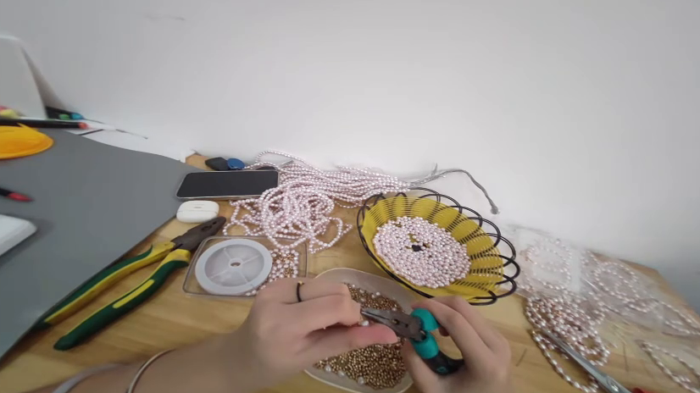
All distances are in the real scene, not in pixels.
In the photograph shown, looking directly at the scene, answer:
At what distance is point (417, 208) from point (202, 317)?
339 millimetres

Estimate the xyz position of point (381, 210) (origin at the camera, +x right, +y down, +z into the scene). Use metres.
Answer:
(0.047, 0.028, 0.413)

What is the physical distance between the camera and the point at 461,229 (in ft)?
1.40

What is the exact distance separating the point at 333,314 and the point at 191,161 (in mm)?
428

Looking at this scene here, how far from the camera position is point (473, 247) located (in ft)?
1.33

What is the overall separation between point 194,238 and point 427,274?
0.977 ft

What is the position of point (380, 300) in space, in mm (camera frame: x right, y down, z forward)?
(35, 163, 335)

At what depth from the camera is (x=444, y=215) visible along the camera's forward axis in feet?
1.44

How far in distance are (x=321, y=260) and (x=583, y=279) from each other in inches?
15.53

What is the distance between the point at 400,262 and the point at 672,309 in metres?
0.44

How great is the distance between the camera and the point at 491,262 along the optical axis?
381 millimetres

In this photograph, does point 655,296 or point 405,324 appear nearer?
point 405,324

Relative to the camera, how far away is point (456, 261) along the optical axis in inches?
15.22

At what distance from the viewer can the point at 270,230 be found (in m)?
0.34

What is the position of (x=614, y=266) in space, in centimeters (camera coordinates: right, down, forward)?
(44.3, 15.3, 48.3)

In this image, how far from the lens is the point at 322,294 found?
18.2 cm

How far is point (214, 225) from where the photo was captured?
34.5cm

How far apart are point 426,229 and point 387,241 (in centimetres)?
7.9

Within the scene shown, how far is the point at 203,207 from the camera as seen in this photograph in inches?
14.13
